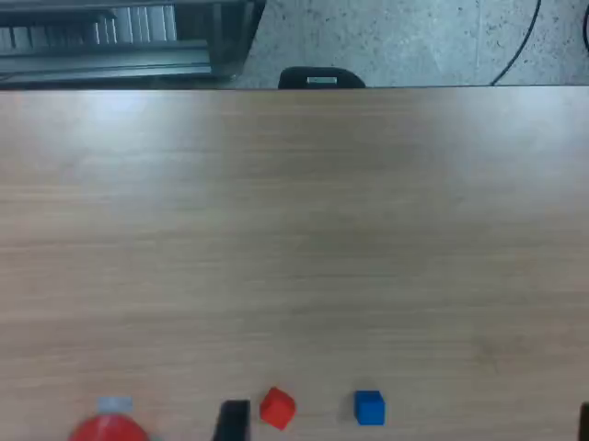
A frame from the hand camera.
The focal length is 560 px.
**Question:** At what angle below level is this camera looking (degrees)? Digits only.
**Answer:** 79

